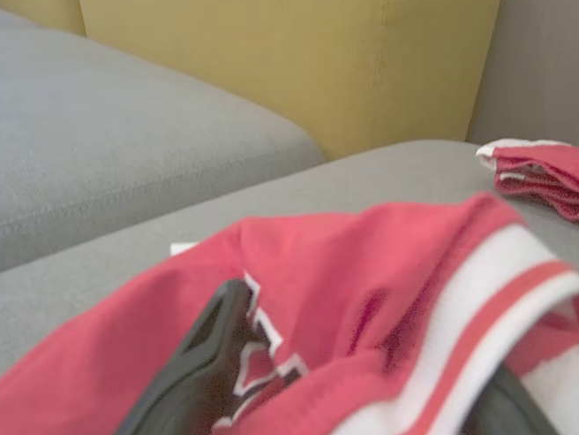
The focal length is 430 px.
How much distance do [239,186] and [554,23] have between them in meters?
0.574

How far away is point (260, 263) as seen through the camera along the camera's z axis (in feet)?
0.365

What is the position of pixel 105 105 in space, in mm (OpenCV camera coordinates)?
(-238, -144, 598)

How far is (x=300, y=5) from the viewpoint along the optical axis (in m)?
0.653

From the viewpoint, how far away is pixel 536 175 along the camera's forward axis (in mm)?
332

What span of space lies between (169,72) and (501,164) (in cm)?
68.8

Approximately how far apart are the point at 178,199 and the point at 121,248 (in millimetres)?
211

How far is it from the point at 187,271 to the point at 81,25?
1508 mm

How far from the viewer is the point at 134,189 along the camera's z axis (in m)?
0.470

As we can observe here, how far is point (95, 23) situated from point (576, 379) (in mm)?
1454

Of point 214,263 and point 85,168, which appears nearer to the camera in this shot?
point 214,263

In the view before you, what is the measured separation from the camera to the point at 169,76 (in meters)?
0.804

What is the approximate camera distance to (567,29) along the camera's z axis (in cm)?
66.5

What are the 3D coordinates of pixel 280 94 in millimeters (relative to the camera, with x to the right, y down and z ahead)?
(-13, -200, 731)

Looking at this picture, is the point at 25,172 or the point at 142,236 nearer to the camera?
the point at 142,236

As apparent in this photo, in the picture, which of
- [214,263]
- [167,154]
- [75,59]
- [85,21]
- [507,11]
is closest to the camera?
[214,263]

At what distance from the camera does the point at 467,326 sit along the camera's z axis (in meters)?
0.072

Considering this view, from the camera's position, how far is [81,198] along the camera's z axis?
44.4 cm

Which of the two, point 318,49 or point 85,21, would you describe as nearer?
point 318,49

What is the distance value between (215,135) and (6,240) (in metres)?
0.256

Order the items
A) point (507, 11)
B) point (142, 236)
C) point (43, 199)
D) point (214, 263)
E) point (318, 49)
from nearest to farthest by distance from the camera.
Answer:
1. point (214, 263)
2. point (142, 236)
3. point (43, 199)
4. point (318, 49)
5. point (507, 11)

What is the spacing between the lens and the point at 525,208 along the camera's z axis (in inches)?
13.56

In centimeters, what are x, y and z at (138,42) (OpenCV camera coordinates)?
(-35.8, -41.4, 110.1)
